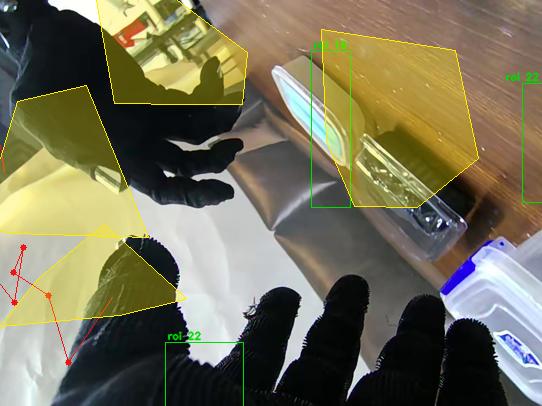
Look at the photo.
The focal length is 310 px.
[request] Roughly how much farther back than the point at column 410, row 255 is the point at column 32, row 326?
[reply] 19.0 centimetres
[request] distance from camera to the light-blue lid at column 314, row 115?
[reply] 43.3 centimetres
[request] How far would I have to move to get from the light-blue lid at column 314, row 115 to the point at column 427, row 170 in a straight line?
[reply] 18.1 centimetres
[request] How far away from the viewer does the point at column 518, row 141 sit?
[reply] 20.2 centimetres
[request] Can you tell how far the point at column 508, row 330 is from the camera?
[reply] 22.4 centimetres
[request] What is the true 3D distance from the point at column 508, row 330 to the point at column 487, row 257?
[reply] 7.3 centimetres
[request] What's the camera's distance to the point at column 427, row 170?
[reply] 31.2 centimetres
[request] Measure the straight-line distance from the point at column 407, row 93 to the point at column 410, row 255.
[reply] 39.2 centimetres
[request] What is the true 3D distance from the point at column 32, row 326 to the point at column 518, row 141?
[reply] 100.1 centimetres
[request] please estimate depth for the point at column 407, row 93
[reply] 28.5 centimetres
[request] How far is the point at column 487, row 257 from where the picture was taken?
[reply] 20.5 centimetres
